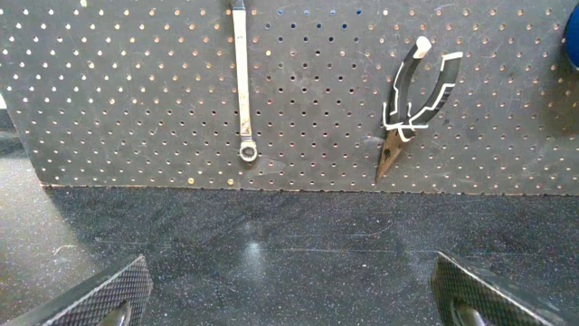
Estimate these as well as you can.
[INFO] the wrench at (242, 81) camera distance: 314 millimetres
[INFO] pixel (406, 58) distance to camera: 300 millimetres
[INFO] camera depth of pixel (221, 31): 300 millimetres
